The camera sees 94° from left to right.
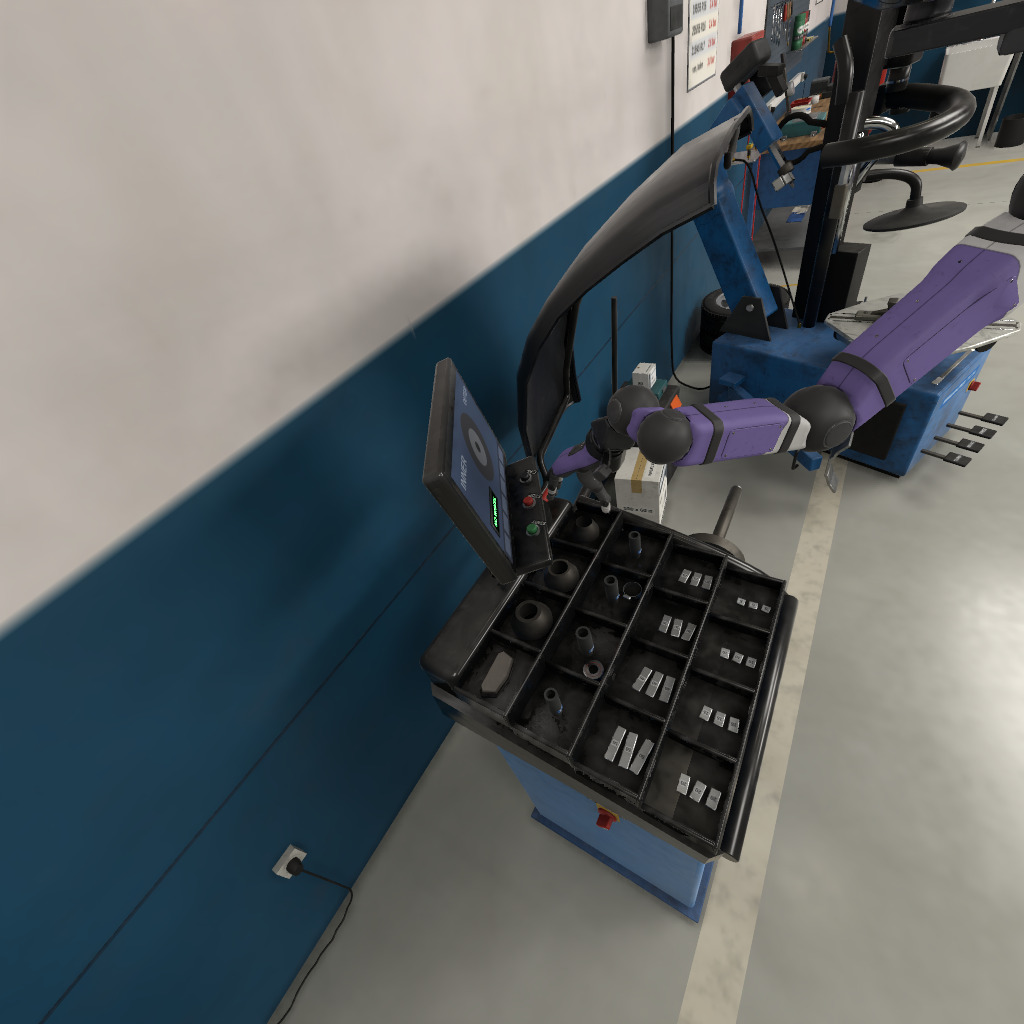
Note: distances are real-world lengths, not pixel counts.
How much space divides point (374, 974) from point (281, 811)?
2.052 feet

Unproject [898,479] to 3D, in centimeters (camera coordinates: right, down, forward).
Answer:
(182.8, -15.4, 224.6)

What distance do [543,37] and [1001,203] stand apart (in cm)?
508.8

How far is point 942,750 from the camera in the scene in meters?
1.470

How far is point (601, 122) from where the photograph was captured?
5.914 ft

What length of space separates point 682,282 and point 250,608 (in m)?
3.109

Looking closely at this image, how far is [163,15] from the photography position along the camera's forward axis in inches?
27.86

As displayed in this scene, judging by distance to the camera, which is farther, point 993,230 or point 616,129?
point 616,129

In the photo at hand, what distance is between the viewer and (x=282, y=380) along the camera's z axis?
984 mm

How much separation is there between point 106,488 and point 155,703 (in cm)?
43.1

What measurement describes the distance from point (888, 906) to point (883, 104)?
2.935m

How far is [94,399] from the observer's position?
2.425 feet

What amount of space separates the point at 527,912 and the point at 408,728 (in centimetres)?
63.9

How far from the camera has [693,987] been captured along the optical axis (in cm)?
123.1

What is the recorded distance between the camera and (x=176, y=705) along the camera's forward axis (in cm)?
94.9

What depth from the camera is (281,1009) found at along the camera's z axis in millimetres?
1380

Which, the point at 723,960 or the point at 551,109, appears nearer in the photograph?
the point at 723,960

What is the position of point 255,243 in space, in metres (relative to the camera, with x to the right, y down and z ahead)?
(-0.477, -0.499, 0.883)

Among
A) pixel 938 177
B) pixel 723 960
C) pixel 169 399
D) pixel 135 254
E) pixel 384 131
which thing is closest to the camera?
pixel 135 254

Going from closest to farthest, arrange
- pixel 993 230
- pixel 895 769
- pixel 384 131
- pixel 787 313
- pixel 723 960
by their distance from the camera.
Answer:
1. pixel 993 230
2. pixel 384 131
3. pixel 723 960
4. pixel 895 769
5. pixel 787 313

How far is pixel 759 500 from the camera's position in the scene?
2.343m

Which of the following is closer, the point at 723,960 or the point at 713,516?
the point at 723,960

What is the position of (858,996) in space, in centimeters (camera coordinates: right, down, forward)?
(84.6, 118.3, 116.0)
